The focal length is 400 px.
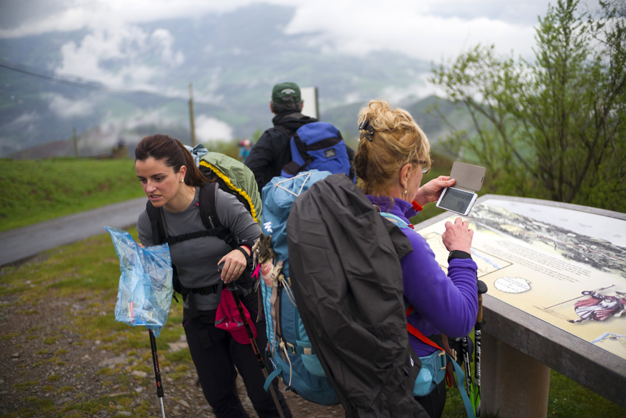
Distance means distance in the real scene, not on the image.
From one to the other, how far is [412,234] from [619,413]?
10.8 ft

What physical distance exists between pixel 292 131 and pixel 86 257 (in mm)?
6954

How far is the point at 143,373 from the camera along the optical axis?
14.0 feet

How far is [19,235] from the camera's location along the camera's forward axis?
11984mm

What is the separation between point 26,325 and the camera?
17.7 ft

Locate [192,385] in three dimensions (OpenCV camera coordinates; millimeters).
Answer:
(-1264, 1855, 4152)

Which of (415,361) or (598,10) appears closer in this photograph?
(415,361)

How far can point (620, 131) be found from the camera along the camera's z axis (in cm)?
477

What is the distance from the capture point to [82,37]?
66812 millimetres

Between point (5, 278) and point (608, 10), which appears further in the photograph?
point (5, 278)

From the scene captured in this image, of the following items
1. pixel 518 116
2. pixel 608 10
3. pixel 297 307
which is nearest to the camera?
pixel 297 307

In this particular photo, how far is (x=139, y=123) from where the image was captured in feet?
169

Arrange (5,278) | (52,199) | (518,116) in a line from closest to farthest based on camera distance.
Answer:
(518,116)
(5,278)
(52,199)

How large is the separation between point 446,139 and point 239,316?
6.34m

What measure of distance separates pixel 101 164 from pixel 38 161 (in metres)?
3.36

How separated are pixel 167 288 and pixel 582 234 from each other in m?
2.81

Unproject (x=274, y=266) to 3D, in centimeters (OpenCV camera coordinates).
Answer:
(-16, 23, 161)

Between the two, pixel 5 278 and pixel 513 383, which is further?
pixel 5 278

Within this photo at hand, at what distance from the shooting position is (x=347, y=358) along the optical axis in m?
1.39

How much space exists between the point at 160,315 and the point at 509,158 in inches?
244

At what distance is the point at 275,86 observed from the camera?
444 cm

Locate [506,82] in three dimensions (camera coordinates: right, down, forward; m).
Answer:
(3.00, -1.96, 6.12)

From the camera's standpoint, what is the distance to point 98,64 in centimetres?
7406
